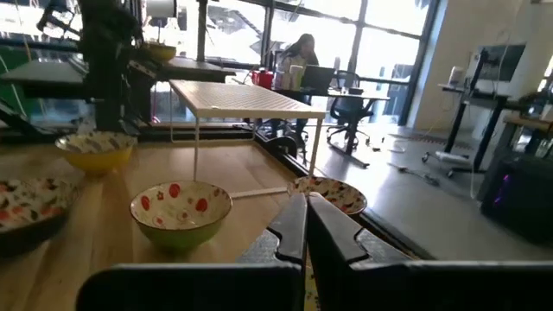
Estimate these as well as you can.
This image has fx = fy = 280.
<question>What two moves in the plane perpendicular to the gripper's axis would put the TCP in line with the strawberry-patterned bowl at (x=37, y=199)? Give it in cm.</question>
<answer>left: 32, then down: 12</answer>
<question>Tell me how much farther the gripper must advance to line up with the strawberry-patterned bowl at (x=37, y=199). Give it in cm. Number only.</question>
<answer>21</answer>
